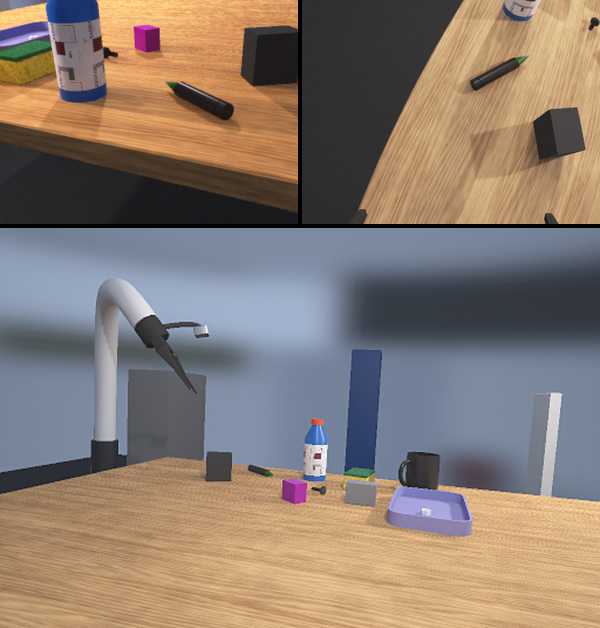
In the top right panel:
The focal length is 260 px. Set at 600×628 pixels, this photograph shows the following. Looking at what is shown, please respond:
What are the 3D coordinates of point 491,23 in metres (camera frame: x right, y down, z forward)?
(0.068, -0.155, 0.422)

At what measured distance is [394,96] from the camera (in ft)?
4.286

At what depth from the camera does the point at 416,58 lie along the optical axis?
1.372m

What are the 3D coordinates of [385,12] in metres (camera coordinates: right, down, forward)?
(-0.407, -0.606, 1.458)

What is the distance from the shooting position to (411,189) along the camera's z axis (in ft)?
1.118

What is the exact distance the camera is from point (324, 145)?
1.223 metres

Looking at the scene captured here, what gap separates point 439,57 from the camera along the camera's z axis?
39.9 cm

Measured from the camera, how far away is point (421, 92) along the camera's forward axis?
381 mm

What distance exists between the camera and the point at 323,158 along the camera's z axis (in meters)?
1.203

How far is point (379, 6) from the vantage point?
1471mm

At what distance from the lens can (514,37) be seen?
41.6cm
